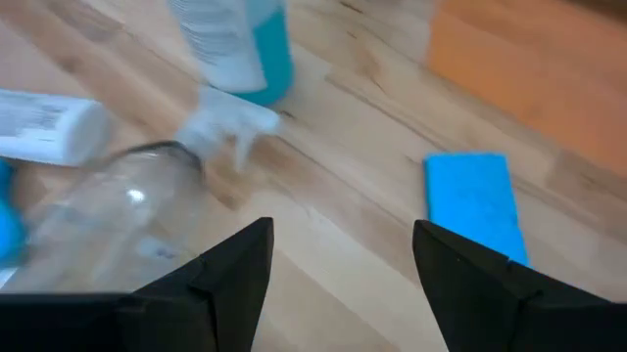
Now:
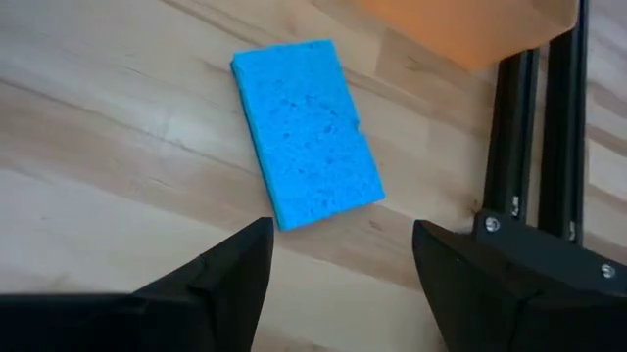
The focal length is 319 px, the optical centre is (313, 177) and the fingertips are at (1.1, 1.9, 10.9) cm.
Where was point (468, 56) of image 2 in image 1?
out of view
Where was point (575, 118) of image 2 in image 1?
out of view
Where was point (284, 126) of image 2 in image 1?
[455, 210]
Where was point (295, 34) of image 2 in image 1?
[475, 145]
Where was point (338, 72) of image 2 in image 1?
[506, 179]
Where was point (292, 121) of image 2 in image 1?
[462, 208]
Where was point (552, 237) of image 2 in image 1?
out of view
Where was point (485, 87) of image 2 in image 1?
out of view
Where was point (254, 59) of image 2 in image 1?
[441, 160]
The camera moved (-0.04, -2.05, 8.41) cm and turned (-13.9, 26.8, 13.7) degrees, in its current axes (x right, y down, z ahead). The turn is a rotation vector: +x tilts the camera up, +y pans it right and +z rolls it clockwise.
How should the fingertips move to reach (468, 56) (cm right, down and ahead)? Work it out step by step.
Same point in image 1: out of view, so can't triangulate
Depth by eye ≈ 24.2 cm
Right of the camera ≈ 11.9 cm
Down from the camera ≈ -9.3 cm
From the fingertips = (right, down, depth) - fingertips = (11.9, -9.3, 24.2) - (1.1, 1.9, 10.9) = (10.8, -11.2, 13.3) cm
If I closed now, would that point be between the fingertips? no
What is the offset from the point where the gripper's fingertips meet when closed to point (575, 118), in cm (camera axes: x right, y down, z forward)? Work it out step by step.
Same point in image 1: out of view, so can't triangulate
Depth by eye ≈ 25.7 cm
Right of the camera ≈ 21.3 cm
Down from the camera ≈ -4.8 cm
From the fingertips = (right, down, depth) - fingertips = (21.3, -4.8, 25.7) - (1.1, 1.9, 10.9) = (20.2, -6.7, 14.8) cm
If I closed now, would that point be between the fingertips? no
